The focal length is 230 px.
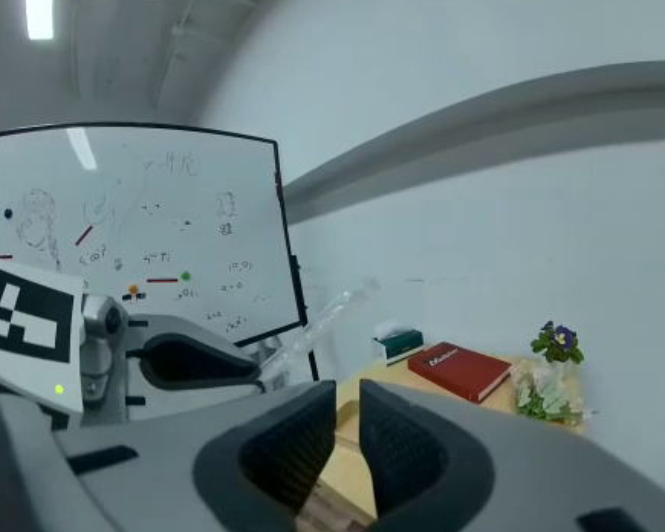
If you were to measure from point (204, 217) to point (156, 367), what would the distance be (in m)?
0.76

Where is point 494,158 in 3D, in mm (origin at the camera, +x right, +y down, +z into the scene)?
(463, -316, 544)

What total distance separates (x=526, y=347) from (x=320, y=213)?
0.97 meters

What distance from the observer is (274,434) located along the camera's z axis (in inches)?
2.20

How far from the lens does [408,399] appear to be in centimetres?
8.3

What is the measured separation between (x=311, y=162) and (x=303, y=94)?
331 millimetres

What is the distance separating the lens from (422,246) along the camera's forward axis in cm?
74.7

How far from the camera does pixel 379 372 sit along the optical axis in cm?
64.4

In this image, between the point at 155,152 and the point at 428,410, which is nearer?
the point at 428,410

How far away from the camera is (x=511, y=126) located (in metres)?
0.49

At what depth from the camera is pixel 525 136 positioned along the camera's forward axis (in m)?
0.47

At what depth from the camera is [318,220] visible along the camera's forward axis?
1092 mm

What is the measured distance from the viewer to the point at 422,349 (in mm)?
709

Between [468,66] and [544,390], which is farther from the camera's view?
[468,66]

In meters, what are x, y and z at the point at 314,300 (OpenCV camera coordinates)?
(-0.097, 0.179, 1.195)

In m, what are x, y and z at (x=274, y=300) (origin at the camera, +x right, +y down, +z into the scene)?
(-0.241, 0.142, 0.942)

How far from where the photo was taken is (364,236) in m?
0.92

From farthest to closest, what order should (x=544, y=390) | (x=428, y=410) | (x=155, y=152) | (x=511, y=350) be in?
(x=155, y=152) → (x=511, y=350) → (x=544, y=390) → (x=428, y=410)

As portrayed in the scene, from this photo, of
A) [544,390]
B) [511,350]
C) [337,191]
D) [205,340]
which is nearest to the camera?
[205,340]

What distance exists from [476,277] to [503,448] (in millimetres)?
703

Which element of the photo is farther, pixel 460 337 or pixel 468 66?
pixel 460 337

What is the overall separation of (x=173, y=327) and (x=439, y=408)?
0.20 m

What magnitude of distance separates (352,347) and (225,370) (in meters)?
0.93
